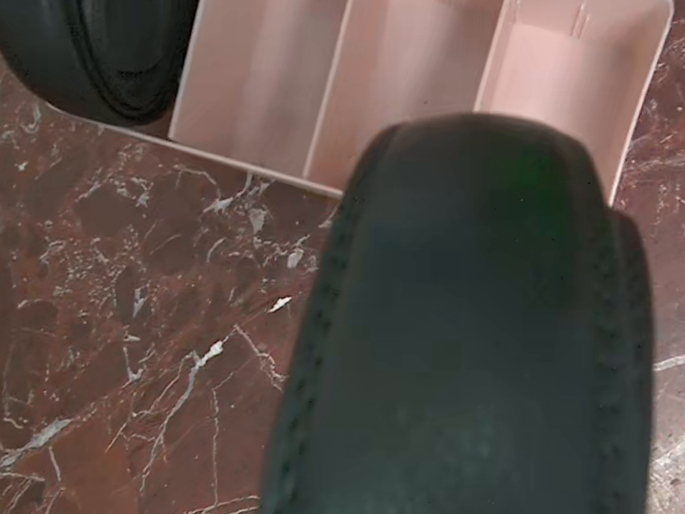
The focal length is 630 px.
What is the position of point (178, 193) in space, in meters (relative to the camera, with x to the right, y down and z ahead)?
(-0.099, -0.034, 0.408)

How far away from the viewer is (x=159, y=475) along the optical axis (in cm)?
40.6

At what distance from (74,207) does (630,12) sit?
339 mm

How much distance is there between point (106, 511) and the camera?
41.4 cm

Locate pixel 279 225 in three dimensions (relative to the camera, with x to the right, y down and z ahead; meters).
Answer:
(-0.036, -0.015, 0.391)

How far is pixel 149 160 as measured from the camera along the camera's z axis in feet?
1.357

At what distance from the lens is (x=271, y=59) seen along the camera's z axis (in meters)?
0.396

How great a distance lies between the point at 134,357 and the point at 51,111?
15.5 cm

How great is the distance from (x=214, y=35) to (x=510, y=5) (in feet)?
0.492

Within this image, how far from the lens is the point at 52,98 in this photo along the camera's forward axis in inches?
11.81

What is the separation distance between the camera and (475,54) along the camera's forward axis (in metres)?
0.361

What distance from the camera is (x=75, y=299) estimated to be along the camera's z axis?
1.389 ft

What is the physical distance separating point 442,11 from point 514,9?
0.161 feet

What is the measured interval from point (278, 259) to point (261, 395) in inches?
3.10

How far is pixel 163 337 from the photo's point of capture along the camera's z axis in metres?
0.408

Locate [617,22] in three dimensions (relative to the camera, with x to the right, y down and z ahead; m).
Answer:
(0.139, -0.108, 0.317)

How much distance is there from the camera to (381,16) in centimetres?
36.4

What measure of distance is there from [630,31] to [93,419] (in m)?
0.382
